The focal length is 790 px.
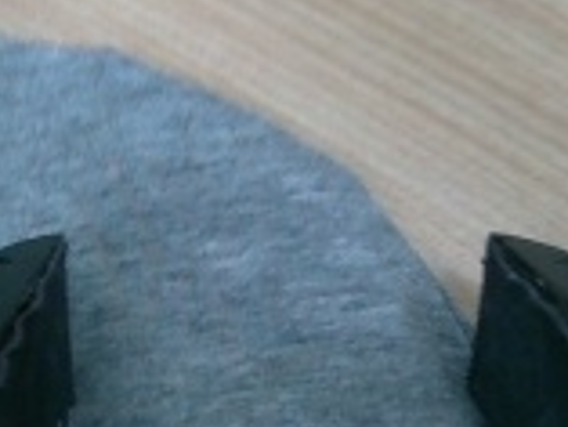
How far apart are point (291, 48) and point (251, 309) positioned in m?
0.045

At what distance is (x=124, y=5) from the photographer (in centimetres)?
12.8

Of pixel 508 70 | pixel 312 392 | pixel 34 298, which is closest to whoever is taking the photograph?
pixel 34 298

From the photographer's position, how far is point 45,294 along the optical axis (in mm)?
79

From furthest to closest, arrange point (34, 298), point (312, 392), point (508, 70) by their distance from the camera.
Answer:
point (508, 70) → point (312, 392) → point (34, 298)

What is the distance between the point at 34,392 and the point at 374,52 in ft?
0.257

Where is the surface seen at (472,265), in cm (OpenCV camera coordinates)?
(2.7, 0.8, 11.8)

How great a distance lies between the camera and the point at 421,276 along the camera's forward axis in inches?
4.24

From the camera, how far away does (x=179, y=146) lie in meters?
0.112

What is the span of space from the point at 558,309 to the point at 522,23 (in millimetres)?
67

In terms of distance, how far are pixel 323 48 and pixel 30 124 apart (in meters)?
0.048

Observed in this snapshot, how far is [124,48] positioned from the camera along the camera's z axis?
0.126 meters

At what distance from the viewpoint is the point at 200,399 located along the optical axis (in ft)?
0.333

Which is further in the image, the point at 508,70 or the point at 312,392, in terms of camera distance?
the point at 508,70

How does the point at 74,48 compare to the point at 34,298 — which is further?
the point at 74,48

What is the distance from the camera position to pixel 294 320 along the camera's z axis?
4.11 inches

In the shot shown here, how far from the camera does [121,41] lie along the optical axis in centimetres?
12.6

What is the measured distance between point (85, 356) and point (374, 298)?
0.130ft

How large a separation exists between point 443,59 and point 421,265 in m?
0.037

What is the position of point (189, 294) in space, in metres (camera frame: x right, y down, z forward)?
(-0.013, 0.011, 0.106)

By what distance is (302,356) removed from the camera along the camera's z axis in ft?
0.337

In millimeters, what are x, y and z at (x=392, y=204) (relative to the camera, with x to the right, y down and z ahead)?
(16, -1, 121)

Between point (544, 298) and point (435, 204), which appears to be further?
point (435, 204)
